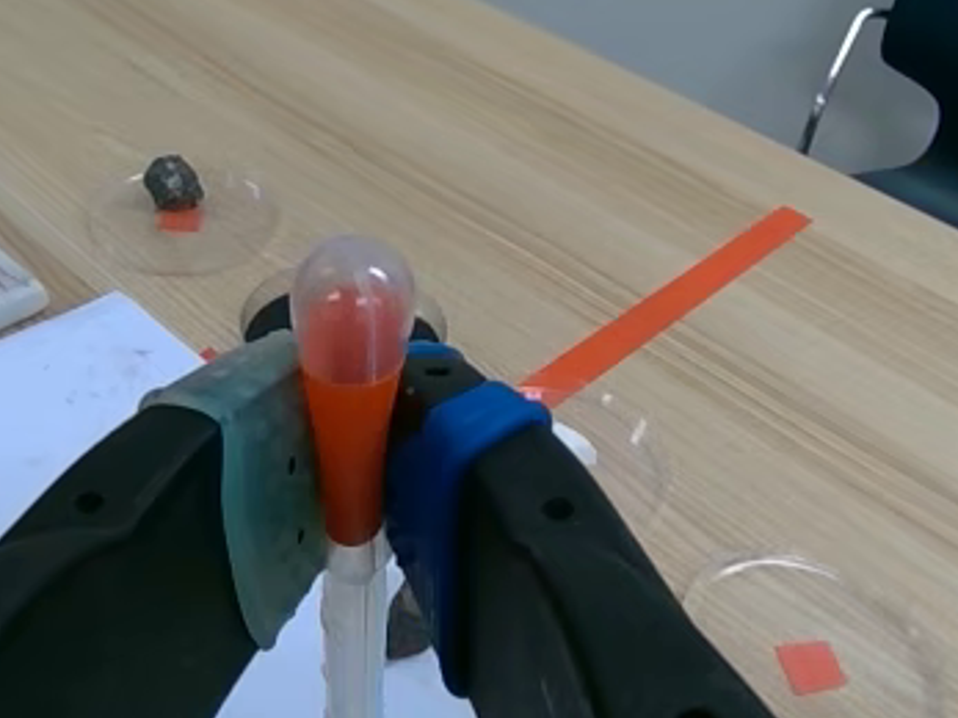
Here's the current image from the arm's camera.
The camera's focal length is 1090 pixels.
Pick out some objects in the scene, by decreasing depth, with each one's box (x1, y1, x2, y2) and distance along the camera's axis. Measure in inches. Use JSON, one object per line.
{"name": "clear petri dish", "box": [88, 157, 279, 276], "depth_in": 21.4}
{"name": "dark rock", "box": [141, 155, 204, 213], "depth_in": 20.8}
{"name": "clear petri dish", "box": [240, 268, 447, 342], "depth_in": 19.2}
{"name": "clear petri dish", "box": [522, 387, 671, 533], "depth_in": 17.8}
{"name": "dark rock", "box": [387, 583, 431, 660], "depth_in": 14.0}

